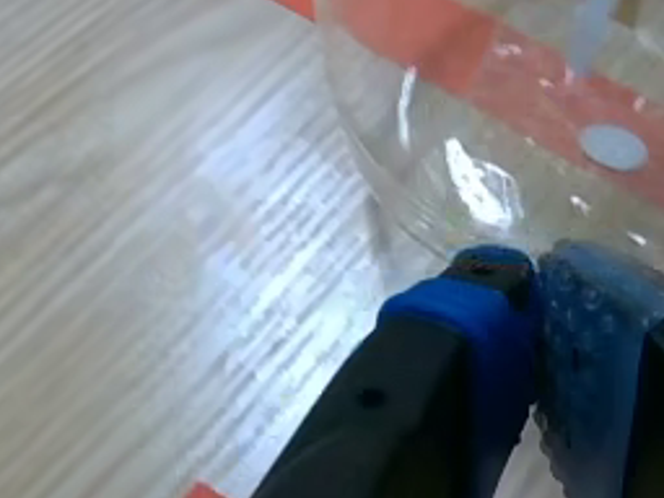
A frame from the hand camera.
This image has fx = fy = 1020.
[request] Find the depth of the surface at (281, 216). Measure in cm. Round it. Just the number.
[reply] 18
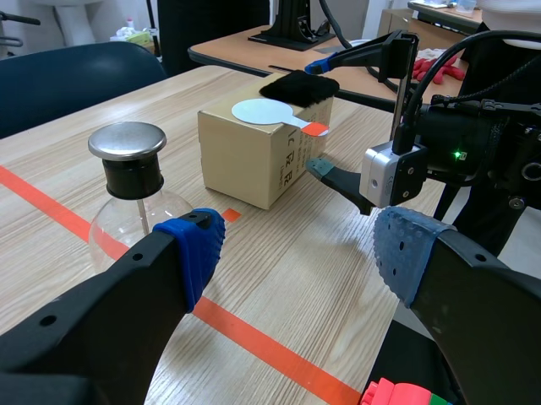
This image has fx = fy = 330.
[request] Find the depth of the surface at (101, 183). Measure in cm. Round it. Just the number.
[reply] 43
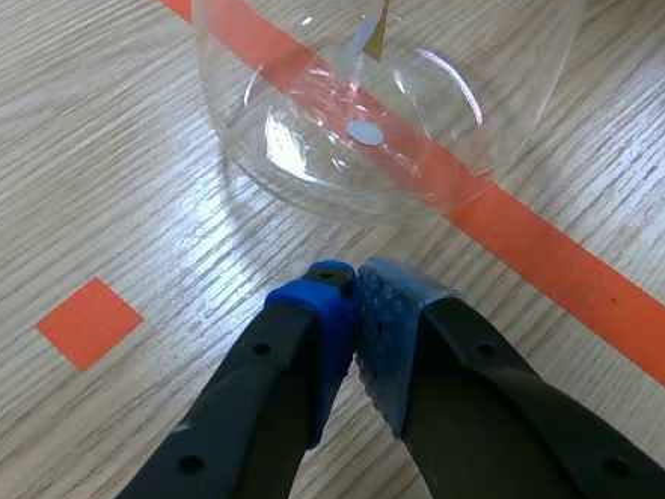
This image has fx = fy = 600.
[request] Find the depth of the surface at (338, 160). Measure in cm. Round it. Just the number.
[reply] 18
